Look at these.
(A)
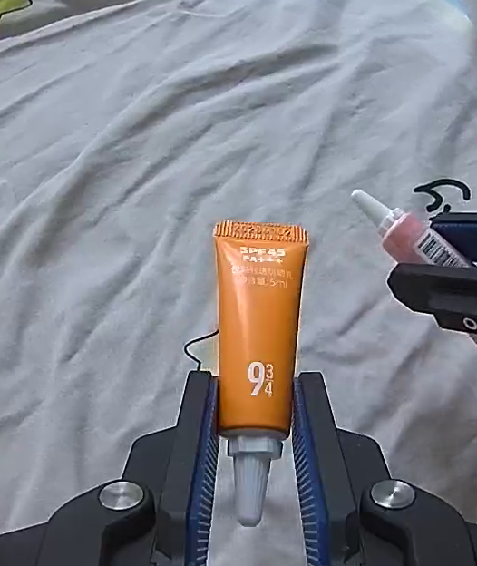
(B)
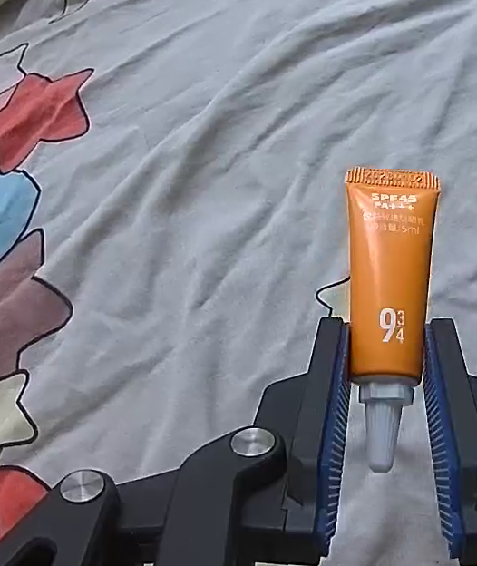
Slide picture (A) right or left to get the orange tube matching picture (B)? right
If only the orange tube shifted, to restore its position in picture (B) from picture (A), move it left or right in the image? right
